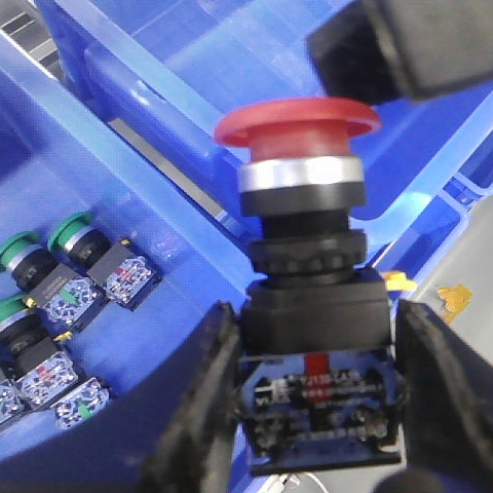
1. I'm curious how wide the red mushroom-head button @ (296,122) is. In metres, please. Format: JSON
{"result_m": 0.012}
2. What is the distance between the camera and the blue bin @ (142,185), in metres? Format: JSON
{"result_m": 0.261}
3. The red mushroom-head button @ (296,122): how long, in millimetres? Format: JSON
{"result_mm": 36}
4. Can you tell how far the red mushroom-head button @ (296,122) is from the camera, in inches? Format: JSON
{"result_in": 4.0}
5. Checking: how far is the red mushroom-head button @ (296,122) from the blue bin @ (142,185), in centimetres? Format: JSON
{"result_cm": 18.0}
